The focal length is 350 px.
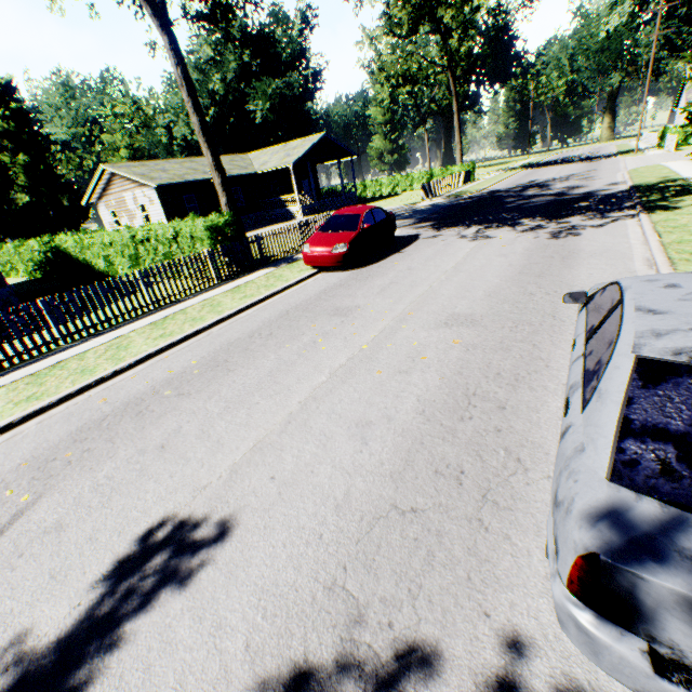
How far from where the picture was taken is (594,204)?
14.5m

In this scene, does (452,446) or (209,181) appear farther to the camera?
(209,181)

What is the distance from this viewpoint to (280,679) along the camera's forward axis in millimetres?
2197

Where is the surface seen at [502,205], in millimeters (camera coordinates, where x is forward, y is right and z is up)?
(18375, 8297, 7436)

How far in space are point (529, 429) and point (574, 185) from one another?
23.5 meters

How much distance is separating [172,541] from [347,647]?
190 cm

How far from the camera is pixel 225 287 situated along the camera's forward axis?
11.8 metres

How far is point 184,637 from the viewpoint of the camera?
2.50 m

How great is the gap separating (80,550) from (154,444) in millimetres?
1463

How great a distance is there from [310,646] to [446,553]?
3.83ft

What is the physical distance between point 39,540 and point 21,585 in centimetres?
50

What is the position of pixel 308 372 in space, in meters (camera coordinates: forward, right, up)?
(5.70, -0.61, -0.44)

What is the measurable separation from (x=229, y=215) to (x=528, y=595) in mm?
13609

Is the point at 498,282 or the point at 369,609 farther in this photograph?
the point at 498,282

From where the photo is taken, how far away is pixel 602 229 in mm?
10734

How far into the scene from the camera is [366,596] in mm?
2549

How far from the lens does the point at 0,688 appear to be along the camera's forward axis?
241 centimetres

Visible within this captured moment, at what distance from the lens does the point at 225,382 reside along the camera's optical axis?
19.3ft

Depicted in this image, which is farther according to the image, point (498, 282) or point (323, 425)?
point (498, 282)

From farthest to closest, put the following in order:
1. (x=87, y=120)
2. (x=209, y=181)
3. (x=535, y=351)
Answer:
1. (x=87, y=120)
2. (x=209, y=181)
3. (x=535, y=351)

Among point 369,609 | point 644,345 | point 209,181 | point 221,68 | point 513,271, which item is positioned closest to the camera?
point 644,345

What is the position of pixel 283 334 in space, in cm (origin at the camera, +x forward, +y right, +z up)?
(736, -132, 24)

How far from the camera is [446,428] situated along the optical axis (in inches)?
157
